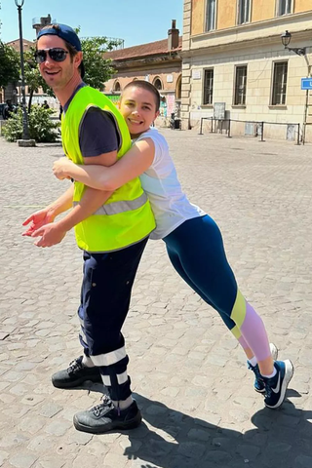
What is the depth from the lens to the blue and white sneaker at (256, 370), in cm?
276.2
